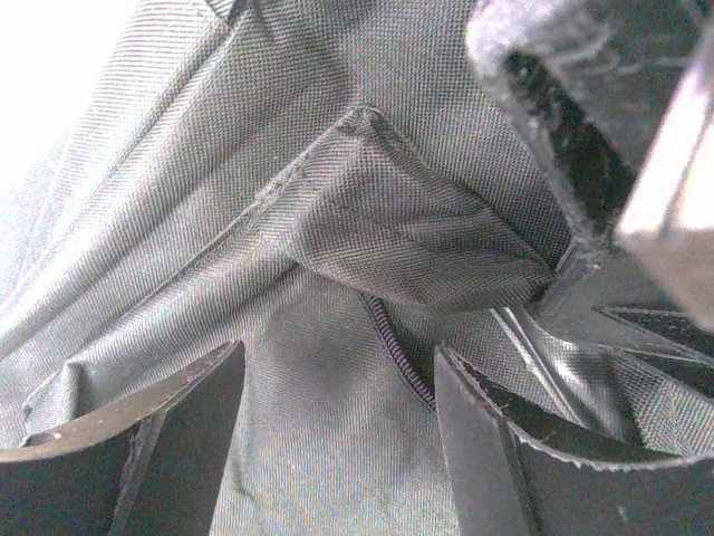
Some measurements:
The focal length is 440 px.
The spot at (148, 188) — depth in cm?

about 14.6 cm

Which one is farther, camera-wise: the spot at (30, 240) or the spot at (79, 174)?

the spot at (30, 240)

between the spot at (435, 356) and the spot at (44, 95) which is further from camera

the spot at (44, 95)

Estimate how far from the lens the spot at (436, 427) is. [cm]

about 15.9 cm

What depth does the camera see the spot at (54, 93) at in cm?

about 17.6 cm

